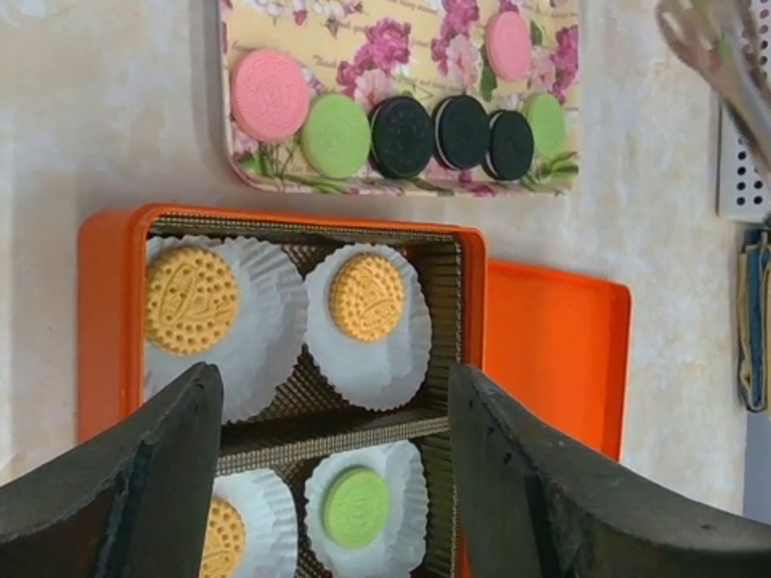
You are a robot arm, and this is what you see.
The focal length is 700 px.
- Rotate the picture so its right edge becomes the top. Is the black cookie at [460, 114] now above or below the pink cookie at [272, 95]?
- above
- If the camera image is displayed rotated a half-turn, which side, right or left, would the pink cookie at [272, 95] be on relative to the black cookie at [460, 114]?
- right
